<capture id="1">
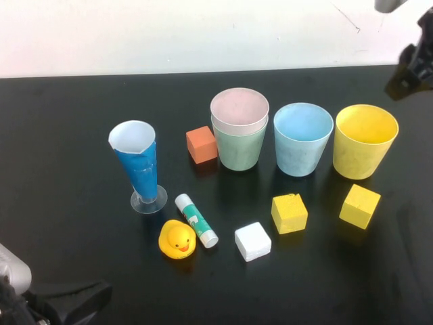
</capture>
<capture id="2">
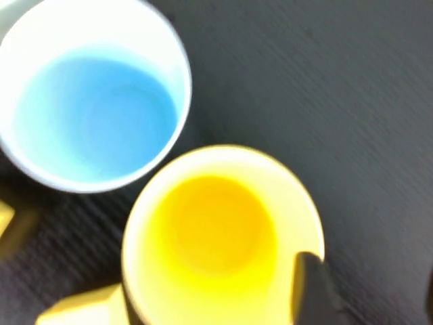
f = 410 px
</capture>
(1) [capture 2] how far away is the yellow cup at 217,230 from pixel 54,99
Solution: roughly 12.2 cm
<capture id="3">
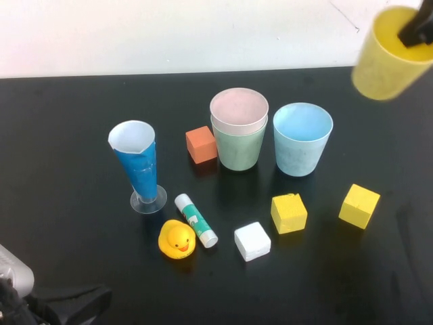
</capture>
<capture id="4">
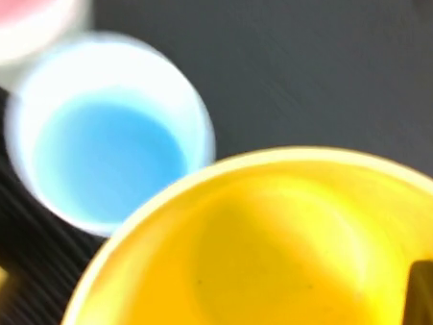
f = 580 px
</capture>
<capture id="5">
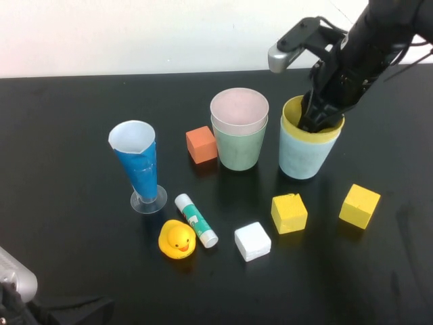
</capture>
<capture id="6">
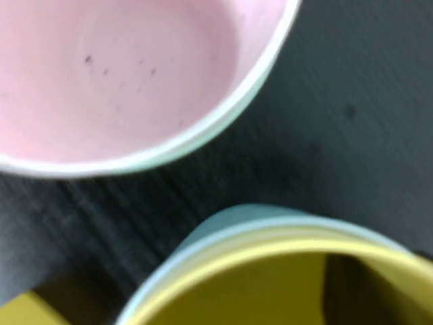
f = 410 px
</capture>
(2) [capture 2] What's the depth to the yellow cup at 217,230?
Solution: roughly 24.4 cm
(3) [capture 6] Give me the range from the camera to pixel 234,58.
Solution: roughly 16.2 cm
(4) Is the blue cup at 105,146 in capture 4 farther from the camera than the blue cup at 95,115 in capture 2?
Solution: yes
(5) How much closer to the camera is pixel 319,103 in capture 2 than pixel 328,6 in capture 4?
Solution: 9.5 cm
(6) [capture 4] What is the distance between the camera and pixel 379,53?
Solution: roughly 34.6 cm
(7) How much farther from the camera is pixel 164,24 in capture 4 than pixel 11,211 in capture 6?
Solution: 16.4 cm
